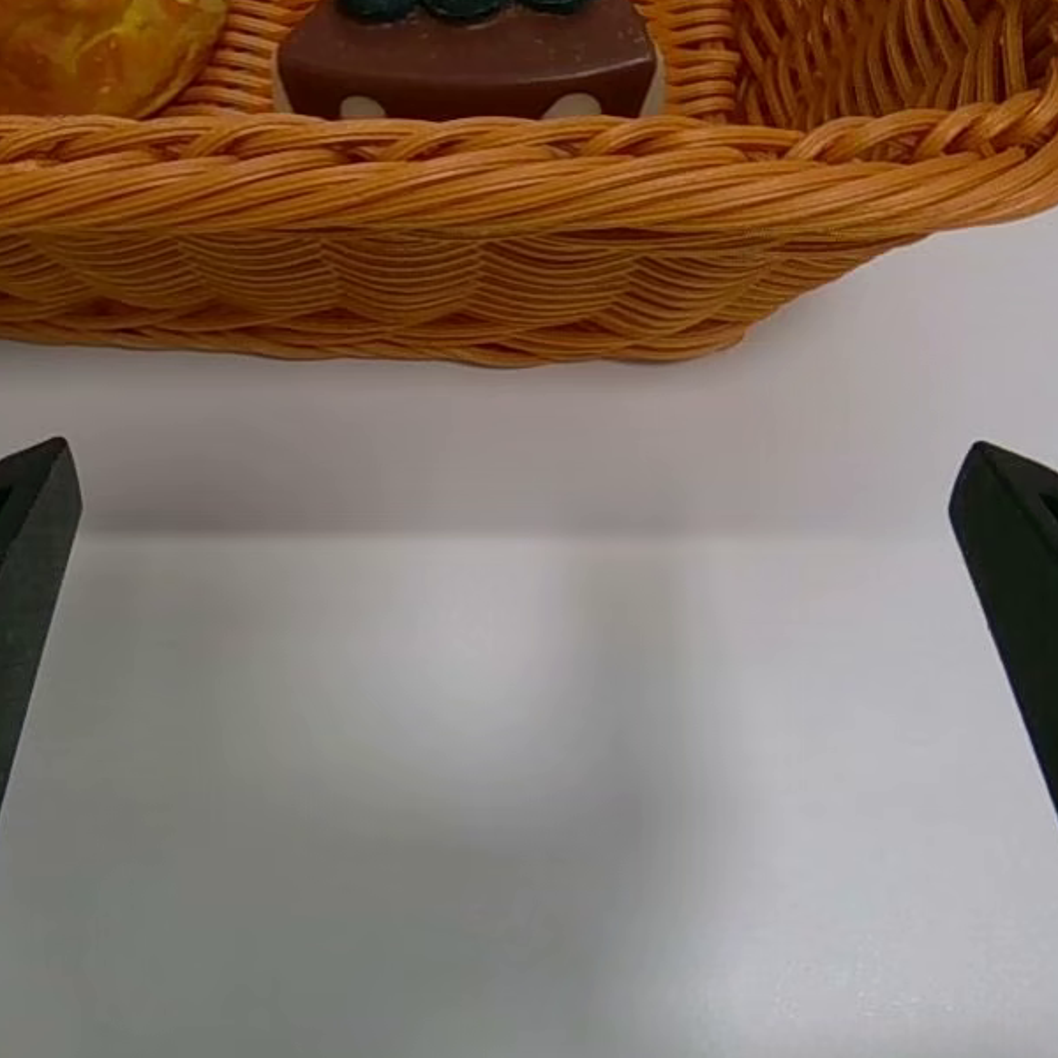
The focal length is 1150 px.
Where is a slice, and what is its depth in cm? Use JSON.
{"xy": [469, 23], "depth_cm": 20.6}
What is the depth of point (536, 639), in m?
0.221
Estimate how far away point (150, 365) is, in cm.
25.3
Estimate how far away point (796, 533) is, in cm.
23.2
